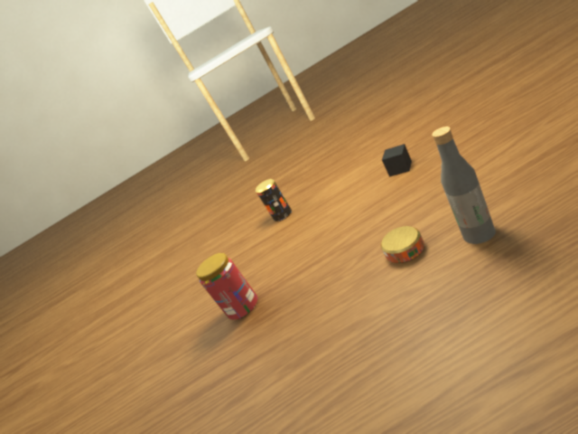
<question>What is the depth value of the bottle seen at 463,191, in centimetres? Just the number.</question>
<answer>73.1</answer>
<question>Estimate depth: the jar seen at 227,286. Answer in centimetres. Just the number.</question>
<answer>92.7</answer>
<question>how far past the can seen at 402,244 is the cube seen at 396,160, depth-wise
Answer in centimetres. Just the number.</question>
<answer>29.3</answer>
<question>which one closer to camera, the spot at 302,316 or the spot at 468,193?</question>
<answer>spot at 468,193</answer>
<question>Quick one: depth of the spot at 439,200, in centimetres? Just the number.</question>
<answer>96.2</answer>
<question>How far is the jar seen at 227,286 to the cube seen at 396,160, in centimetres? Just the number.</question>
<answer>57.0</answer>
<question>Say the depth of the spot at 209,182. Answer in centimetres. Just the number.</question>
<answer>204.7</answer>
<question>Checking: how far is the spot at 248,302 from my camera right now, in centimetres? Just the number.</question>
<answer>96.3</answer>
